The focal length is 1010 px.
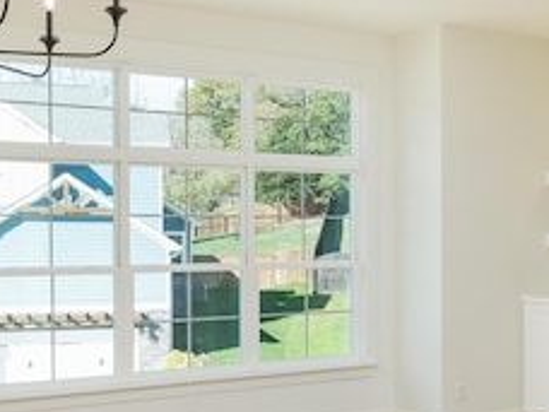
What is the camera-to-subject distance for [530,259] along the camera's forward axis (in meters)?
7.10

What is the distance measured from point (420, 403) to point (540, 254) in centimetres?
140

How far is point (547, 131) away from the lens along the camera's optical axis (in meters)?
7.19

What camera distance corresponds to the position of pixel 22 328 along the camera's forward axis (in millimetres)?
6233

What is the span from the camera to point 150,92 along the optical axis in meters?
6.64

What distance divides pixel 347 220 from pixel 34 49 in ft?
7.76

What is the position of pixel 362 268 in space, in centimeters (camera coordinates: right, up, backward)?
(63, -45, -721)

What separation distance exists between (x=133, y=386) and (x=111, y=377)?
143 mm

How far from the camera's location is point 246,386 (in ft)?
22.1

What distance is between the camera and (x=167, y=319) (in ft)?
21.9

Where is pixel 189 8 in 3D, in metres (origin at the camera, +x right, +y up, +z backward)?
(-0.52, 1.25, -6.62)

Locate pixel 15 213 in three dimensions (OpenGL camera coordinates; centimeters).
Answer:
(-148, -5, -625)

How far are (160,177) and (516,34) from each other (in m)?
2.67

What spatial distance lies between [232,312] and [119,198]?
3.50 ft

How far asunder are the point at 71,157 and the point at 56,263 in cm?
64

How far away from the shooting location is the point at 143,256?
21.6 feet

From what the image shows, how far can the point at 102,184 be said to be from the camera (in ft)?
21.3

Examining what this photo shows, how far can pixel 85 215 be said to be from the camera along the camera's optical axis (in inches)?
253
